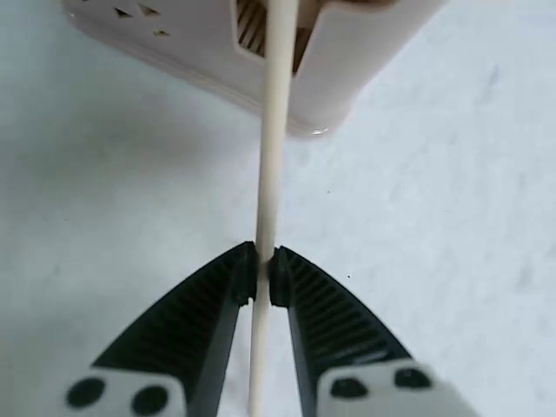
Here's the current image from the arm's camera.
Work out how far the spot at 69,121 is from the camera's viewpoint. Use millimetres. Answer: 187 mm.
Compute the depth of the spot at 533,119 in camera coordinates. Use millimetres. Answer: 215 mm.
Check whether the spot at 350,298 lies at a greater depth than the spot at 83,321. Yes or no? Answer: No.
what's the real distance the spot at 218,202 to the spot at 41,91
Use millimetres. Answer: 99 mm.
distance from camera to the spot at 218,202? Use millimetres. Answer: 192 mm.
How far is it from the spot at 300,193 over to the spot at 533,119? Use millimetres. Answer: 136 mm.
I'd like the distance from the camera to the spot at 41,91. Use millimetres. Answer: 187 mm.
